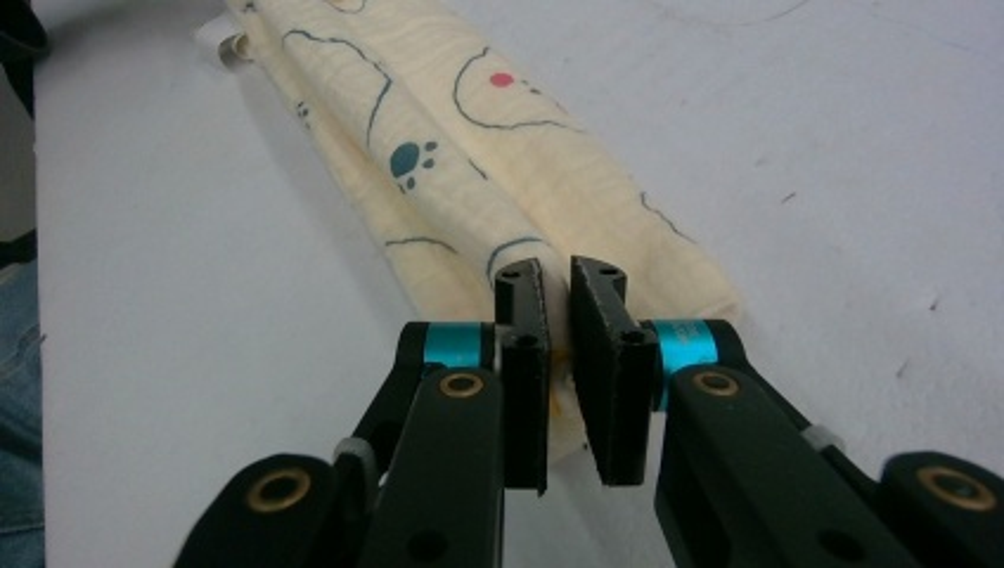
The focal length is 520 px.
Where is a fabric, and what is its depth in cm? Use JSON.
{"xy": [481, 183], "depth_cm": 13.9}
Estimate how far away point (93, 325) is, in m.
0.184
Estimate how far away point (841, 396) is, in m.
0.111
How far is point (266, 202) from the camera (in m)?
0.194
